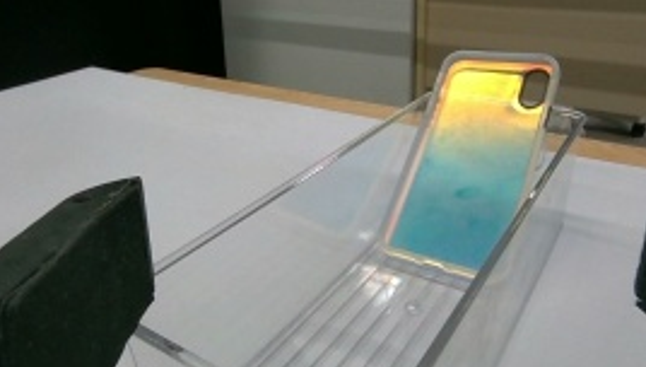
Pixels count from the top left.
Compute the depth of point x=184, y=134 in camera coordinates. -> Somewhere near 19.4in.
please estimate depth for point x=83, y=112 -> Somewhere near 22.1in.
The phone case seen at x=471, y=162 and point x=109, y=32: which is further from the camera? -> Point x=109, y=32, it's more distant.
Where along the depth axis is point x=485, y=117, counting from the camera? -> 12.3in from the camera.
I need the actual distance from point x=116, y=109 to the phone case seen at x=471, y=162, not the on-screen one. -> Estimated: 16.2in.
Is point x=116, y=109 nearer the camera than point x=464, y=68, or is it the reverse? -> Should be point x=464, y=68.
